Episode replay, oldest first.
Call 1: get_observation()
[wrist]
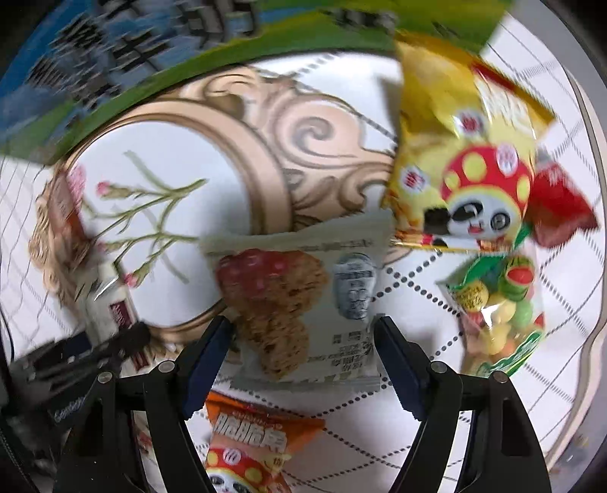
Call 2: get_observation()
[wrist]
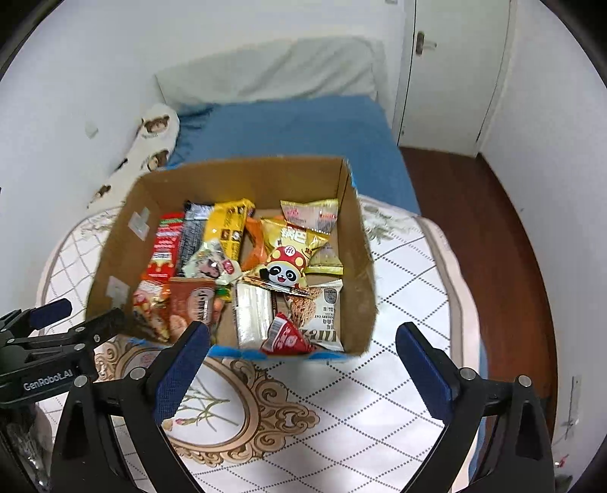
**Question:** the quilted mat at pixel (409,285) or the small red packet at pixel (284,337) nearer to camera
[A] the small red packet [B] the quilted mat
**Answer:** A

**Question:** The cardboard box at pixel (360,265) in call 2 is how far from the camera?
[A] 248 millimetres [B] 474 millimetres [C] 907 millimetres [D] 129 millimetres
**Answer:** A

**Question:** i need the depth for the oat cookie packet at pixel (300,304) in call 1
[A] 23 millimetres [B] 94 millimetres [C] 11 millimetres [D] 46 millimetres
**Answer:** B

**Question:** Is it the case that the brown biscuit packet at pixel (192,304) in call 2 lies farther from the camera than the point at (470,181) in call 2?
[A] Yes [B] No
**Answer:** B

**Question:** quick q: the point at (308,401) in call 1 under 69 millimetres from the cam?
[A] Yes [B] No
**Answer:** B

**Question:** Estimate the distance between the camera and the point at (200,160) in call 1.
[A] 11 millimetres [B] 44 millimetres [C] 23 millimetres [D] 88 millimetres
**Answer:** D

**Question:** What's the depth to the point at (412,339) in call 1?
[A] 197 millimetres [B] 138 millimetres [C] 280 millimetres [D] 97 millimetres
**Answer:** D

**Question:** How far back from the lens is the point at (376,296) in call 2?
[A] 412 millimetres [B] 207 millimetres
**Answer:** B

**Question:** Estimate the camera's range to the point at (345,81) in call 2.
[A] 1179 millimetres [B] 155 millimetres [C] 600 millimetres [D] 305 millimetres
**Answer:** A

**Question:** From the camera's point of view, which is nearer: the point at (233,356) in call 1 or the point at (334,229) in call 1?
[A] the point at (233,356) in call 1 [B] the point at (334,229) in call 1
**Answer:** B

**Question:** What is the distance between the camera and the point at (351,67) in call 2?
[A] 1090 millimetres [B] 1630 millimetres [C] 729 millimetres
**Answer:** A

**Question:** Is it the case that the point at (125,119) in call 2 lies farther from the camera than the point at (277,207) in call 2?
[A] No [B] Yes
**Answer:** B

